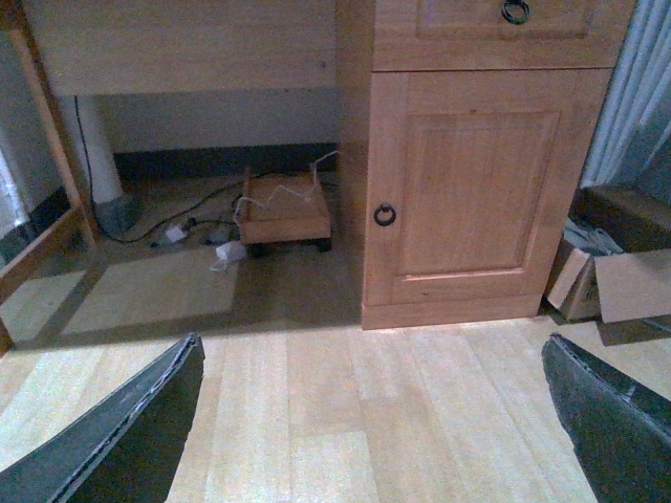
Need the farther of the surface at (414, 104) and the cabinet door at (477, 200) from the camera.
cabinet door at (477, 200)
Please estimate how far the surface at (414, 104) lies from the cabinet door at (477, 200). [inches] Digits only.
8.8
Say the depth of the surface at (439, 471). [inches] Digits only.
25.6
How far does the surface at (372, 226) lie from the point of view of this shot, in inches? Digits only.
30.8
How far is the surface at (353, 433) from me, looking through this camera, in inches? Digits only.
28.1
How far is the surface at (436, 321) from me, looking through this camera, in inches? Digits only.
36.1
